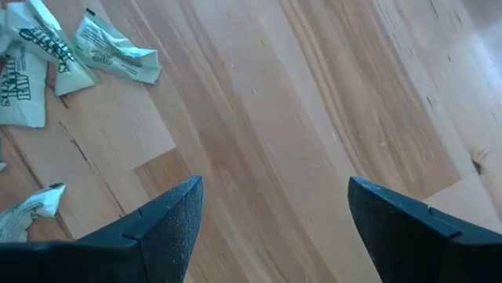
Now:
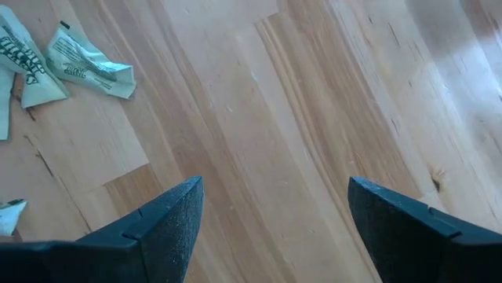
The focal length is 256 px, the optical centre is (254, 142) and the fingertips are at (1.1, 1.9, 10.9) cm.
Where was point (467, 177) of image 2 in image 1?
out of view
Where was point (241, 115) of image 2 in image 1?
[267, 98]
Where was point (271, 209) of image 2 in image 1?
[298, 192]
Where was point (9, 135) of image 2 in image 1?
[45, 122]
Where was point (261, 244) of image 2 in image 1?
[288, 226]
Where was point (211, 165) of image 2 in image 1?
[237, 149]
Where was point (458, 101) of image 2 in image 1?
out of view
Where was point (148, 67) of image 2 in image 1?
[172, 51]
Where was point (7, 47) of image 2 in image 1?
[39, 37]
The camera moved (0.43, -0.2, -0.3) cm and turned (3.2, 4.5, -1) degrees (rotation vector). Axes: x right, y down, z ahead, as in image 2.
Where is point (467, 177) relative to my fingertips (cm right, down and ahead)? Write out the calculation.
Same point in image 1: out of view, so can't triangulate
Estimated depth ≈ 19.7 cm
Right of the camera ≈ 16.7 cm
Down from the camera ≈ 2.7 cm
Offset = (right, down, depth) - fingertips = (16.7, 2.7, 19.7) - (1.1, 1.9, 10.9) = (15.6, 0.8, 8.8) cm
Would the fingertips close on that exact spot? no
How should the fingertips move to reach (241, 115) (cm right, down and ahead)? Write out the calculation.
Same point in image 1: (267, 98)
Lens distortion: small
Without the rotation = (267, 98) rotated by (-3.2, -4.5, 1) degrees = (247, 113)
Parallax in x = 247 - 241 = 6 px, too small to triangulate
Estimated depth ≈ 17.6 cm
Right of the camera = (x - centre x) * depth / focal length = (241 - 254) * 17.6 / 256 = -0.9 cm
Down from the camera = (y - centre y) * depth / focal length = (115 - 142) * 17.6 / 256 = -1.9 cm
Offset = (right, down, depth) - fingertips = (-0.9, -1.9, 17.6) - (1.1, 1.9, 10.9) = (-2.0, -3.8, 6.7) cm
Would the fingertips close on that exact spot? no
